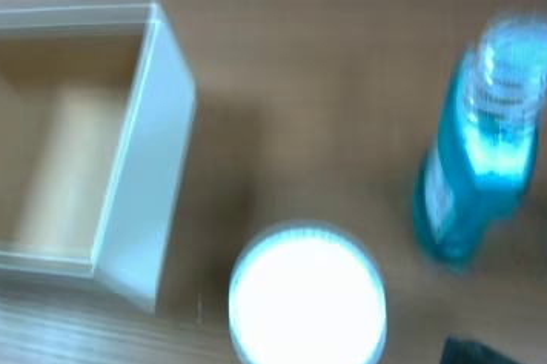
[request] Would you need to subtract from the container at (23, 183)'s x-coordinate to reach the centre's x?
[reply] No.
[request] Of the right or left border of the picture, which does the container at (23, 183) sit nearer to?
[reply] Left.
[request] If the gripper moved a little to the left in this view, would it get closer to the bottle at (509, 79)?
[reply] No.
